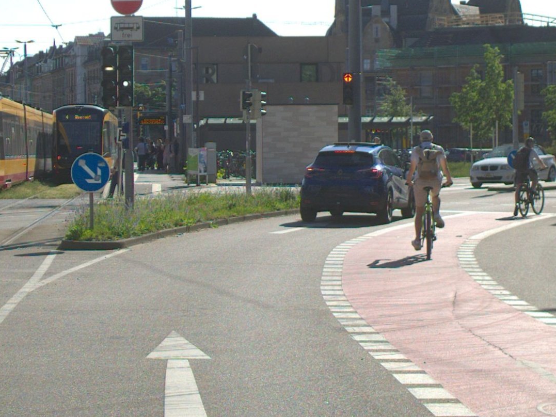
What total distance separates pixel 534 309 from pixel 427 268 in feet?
19.0

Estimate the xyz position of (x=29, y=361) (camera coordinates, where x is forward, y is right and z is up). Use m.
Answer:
(12.71, -1.79, -1.09)

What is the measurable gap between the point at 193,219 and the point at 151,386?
20.2 m

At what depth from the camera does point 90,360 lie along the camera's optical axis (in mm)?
12809

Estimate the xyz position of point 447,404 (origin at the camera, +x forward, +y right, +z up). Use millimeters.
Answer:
(10884, 1035, -1191)

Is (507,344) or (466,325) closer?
(507,344)

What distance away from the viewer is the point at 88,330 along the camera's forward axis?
48.9 feet

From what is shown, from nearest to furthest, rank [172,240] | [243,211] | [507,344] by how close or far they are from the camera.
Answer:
[507,344] → [172,240] → [243,211]

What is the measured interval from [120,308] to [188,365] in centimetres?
453

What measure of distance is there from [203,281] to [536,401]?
10.2 metres

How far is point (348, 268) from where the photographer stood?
914 inches

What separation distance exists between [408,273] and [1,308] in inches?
273

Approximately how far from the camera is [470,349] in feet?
45.7

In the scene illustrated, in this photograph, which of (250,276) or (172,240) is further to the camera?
(172,240)

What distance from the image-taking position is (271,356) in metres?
13.2

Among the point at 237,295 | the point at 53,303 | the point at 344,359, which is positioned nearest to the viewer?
the point at 344,359

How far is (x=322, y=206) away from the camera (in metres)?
35.4

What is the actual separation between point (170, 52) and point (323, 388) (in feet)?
66.1

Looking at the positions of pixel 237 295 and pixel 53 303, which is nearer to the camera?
pixel 53 303

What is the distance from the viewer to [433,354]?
13.5 m

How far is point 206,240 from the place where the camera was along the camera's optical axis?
28.5 meters

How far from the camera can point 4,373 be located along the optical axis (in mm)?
12018

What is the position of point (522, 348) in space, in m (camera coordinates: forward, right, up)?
(13.97, 1.92, -1.09)
